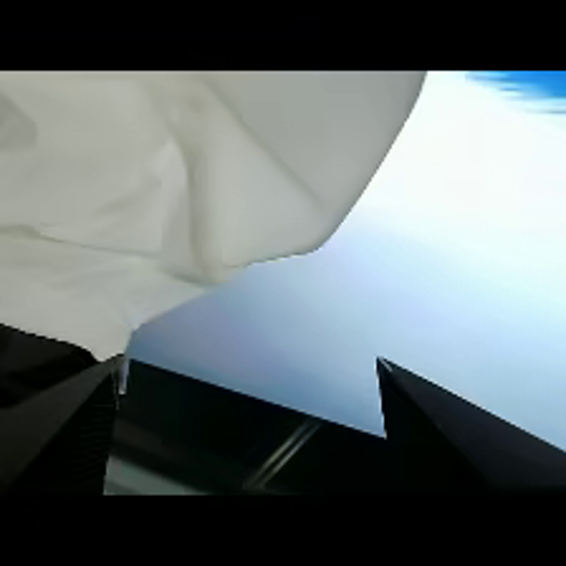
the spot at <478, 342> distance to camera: 22 centimeters
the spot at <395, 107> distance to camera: 21 centimeters
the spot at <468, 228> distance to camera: 21 centimeters
